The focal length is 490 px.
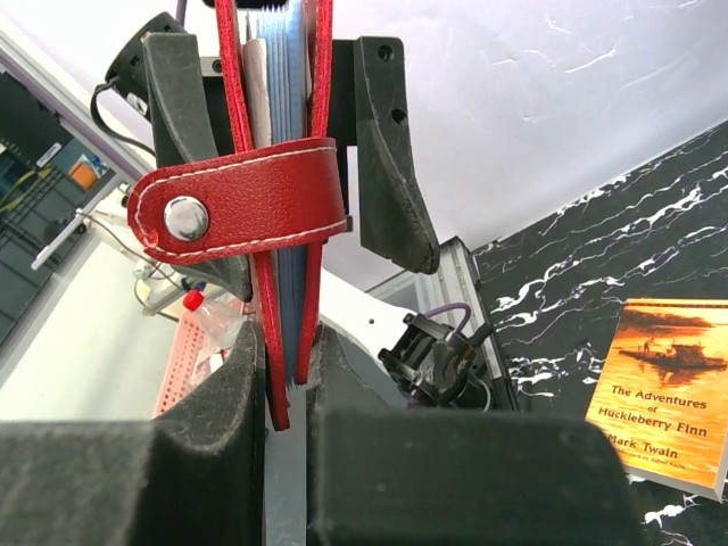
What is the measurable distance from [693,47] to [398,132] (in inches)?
23.85

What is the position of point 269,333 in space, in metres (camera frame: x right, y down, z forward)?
(-0.023, 0.015, 0.119)

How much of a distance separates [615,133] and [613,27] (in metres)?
0.14

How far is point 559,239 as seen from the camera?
682 mm

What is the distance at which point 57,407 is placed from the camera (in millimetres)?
2084

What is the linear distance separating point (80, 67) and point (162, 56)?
54.4cm

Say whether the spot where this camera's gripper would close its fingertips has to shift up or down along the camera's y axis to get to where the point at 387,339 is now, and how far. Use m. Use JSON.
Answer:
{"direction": "down", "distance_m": 0.049}

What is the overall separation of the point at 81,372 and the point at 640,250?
7.899 feet

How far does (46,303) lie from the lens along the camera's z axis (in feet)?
7.45

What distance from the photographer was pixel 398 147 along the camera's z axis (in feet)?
0.71

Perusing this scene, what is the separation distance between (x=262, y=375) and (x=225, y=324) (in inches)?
28.21

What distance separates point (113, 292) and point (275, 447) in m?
2.25

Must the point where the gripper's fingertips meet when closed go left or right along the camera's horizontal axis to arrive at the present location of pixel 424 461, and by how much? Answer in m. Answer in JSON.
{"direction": "right", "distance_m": 0.025}

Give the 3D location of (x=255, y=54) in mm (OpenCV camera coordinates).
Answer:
(-25, -50, 111)

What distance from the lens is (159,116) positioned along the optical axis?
0.20m

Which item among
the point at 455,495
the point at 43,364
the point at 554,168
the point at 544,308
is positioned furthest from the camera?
the point at 43,364

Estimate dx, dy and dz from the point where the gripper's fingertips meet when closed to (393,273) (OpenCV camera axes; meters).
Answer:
(0.069, -0.018, 0.712)

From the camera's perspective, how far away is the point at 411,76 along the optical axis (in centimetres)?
64.8

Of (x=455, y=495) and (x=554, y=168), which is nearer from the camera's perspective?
(x=455, y=495)

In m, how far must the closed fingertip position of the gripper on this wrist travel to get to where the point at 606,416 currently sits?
0.42

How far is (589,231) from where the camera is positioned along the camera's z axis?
0.66 metres

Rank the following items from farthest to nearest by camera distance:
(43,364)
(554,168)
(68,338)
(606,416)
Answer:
1. (68,338)
2. (43,364)
3. (554,168)
4. (606,416)

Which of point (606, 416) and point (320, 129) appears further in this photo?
point (606, 416)

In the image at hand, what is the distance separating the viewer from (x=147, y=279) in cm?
135.8

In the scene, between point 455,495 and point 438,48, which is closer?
point 455,495

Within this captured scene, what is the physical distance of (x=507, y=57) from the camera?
63.7 cm

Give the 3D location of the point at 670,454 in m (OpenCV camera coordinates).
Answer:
(0.248, 0.148, 0.420)
